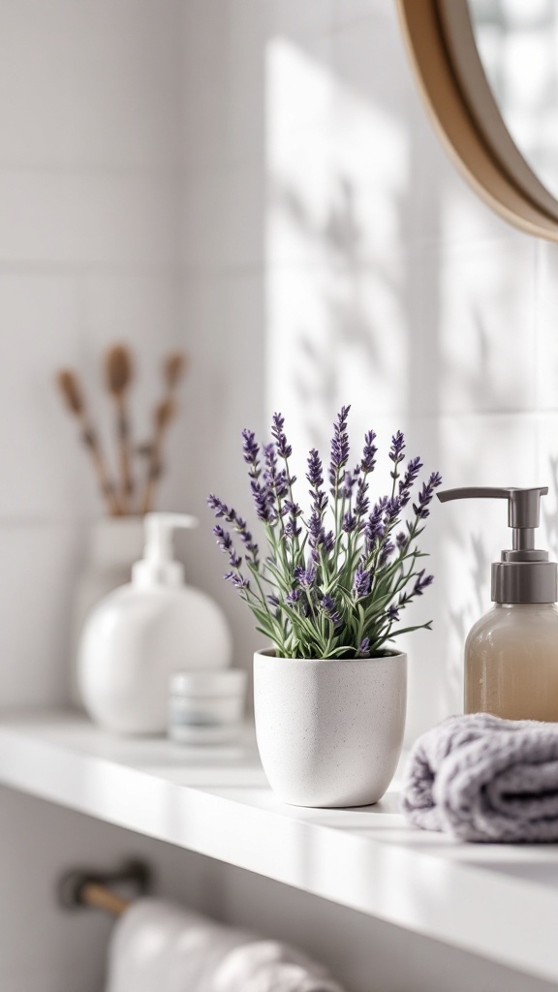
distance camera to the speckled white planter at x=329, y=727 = 48 inches.
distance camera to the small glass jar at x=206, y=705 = 58 inches.
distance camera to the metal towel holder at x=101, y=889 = 65 inches.
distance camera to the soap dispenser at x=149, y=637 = 60 inches.
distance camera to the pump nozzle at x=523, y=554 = 49 inches.
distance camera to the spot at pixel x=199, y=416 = 67 inches.
